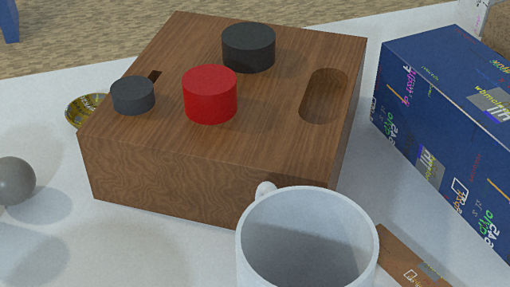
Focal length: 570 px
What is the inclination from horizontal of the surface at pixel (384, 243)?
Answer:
0 deg
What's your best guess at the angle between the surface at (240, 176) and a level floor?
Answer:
90 deg
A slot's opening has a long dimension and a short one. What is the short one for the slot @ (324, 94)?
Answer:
3.3 cm
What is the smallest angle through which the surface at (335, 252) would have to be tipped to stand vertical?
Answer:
0 deg
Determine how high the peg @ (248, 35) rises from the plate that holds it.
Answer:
2.5 cm
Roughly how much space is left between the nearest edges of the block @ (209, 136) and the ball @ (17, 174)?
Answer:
4.6 cm
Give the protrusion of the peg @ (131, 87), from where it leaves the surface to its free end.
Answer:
1.5 cm
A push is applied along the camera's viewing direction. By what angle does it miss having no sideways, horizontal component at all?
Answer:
49 deg
